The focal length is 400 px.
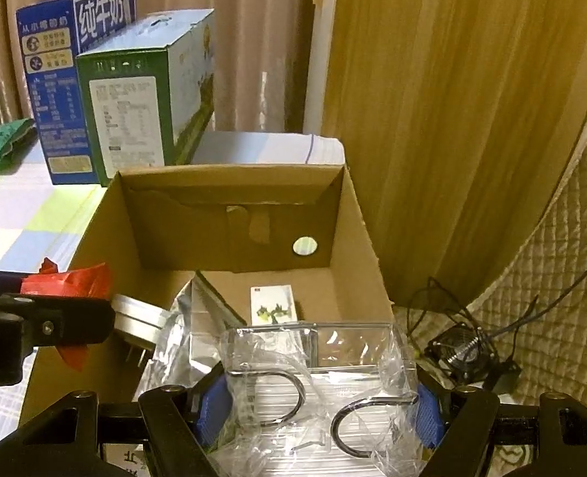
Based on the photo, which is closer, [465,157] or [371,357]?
[371,357]

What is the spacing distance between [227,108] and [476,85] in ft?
3.29

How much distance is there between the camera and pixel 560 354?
51.7 centimetres

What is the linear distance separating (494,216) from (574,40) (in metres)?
0.38

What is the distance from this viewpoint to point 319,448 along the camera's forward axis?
0.11m

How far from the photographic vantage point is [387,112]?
2.005 feet

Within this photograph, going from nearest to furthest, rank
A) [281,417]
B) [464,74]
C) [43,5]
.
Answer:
1. [281,417]
2. [43,5]
3. [464,74]

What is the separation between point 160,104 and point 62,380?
13.06 inches

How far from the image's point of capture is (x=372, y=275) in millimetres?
262

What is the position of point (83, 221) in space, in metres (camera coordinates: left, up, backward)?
(0.264, 0.025, -0.465)

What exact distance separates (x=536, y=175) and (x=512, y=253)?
0.637ft

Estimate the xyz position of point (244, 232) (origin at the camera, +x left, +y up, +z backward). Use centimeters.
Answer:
(4.5, 0.6, -37.9)

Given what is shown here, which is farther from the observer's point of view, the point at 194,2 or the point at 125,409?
the point at 194,2

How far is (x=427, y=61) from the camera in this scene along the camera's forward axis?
55.3 cm

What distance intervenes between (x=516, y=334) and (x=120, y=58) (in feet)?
2.41

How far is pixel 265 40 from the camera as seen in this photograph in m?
1.22

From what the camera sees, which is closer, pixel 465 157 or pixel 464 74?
pixel 464 74

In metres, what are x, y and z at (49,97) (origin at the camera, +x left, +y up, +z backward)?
(0.311, 0.185, -0.434)

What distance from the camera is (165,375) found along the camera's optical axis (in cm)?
25.8

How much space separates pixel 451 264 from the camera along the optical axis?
2.623ft

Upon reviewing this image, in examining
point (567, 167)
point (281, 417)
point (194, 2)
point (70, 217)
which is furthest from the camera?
point (194, 2)

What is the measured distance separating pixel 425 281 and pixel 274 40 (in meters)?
0.90

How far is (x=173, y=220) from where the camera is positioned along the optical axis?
0.37m
